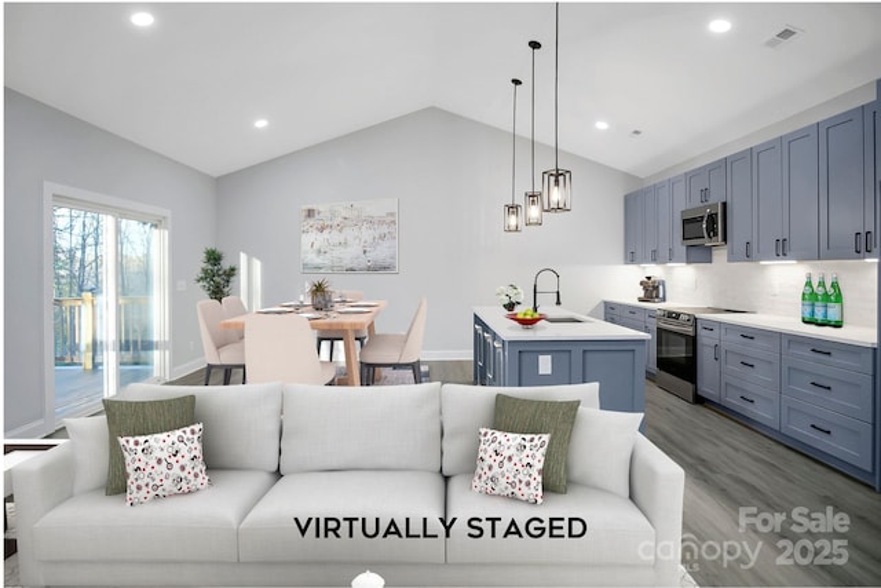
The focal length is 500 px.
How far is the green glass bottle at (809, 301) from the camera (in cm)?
378.9
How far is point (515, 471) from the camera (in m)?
1.919
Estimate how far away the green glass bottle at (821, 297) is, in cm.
368.4
